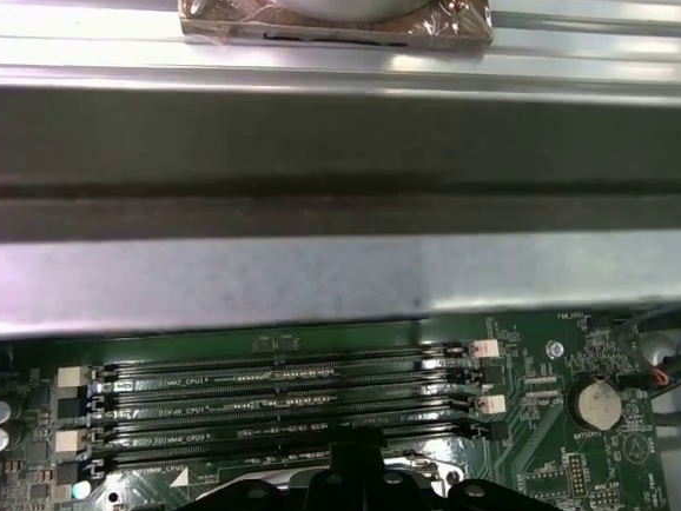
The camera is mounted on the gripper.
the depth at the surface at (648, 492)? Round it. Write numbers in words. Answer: Eight inches.
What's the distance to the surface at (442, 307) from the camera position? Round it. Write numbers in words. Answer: Seven inches.
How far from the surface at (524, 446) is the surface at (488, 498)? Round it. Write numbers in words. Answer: Four inches.
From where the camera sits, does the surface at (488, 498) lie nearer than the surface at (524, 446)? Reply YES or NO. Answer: YES.
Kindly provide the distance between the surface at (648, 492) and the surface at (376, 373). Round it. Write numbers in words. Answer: Five inches.
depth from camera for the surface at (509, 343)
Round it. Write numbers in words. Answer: Eight inches.
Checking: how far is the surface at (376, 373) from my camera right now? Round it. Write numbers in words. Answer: Seven inches.
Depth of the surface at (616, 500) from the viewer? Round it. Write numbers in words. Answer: Eight inches.
